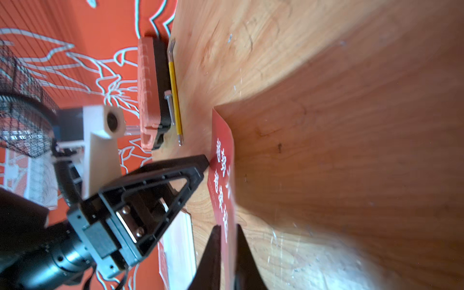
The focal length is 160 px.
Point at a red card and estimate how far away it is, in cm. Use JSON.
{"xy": [221, 180], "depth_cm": 14.9}
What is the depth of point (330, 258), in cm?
8.2
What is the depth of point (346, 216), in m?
0.075
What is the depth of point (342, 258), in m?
0.077
